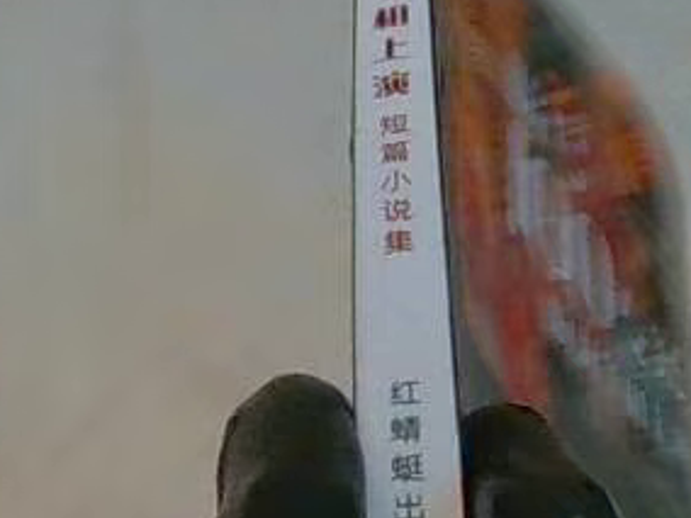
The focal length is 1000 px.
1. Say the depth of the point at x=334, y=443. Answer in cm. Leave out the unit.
8.5
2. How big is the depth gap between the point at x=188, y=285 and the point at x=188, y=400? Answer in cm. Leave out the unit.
6.6
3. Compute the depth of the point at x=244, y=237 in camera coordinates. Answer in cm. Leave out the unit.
50.5
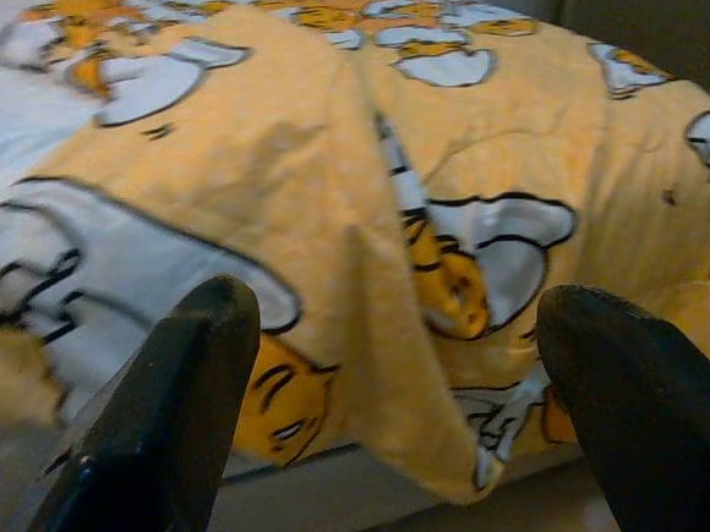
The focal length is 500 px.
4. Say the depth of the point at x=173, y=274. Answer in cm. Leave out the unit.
39.5
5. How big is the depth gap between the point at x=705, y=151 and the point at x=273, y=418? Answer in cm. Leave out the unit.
11.4
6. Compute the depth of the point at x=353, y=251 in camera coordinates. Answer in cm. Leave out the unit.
39.0
